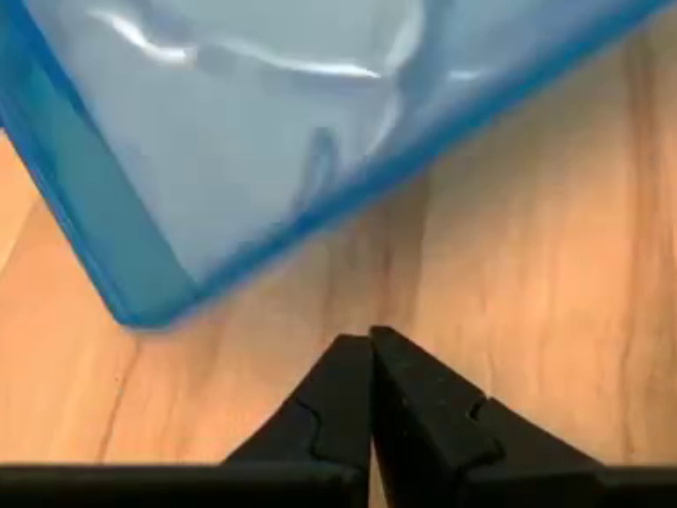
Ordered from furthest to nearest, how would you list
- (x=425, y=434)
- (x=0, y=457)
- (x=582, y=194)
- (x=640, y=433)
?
(x=0, y=457) → (x=582, y=194) → (x=640, y=433) → (x=425, y=434)

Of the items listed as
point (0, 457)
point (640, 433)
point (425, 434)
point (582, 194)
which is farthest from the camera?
point (0, 457)

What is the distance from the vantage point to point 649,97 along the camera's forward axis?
121 millimetres

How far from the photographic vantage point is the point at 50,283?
0.169m

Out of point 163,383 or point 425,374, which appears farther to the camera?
point 163,383

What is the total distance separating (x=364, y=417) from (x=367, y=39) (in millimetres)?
93

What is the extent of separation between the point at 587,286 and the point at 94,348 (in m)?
0.119

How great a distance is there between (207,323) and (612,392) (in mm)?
88

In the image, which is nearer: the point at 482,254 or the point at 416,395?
the point at 416,395

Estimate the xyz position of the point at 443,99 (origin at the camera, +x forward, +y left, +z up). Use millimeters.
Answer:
(129, -23, 34)

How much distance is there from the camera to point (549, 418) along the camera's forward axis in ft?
0.325

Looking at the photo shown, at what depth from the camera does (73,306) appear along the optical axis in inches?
6.29

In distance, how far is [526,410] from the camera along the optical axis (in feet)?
0.331

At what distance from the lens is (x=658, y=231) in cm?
10.7

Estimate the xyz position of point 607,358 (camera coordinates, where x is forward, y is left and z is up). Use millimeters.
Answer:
(100, -46, -18)

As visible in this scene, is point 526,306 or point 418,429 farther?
point 526,306

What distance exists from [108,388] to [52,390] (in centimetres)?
2.0

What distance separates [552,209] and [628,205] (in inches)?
0.54

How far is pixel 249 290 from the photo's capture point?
0.451 ft

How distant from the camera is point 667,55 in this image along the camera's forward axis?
12.4 cm

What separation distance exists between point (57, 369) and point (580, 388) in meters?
0.127

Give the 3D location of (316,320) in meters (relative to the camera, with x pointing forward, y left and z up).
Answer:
(0.126, 0.005, -0.014)

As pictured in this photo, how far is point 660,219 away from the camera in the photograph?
10.8 centimetres
